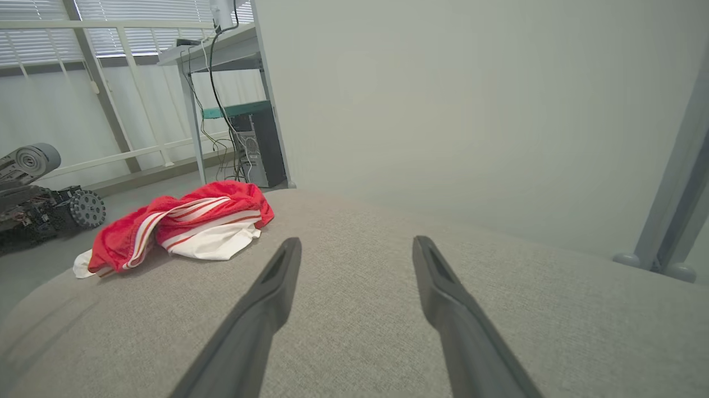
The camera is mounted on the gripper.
point (x=136, y=375) camera depth: 0.190m
point (x=136, y=375) to point (x=128, y=31) dist: 2.252m
point (x=388, y=149) distance to camera: 0.722m
point (x=170, y=64) distance to camera: 1.299m
point (x=386, y=45) camera depth: 0.635m
how much farther point (x=128, y=31) is than point (x=626, y=283): 1.465m
depth at point (x=127, y=315): 0.251m
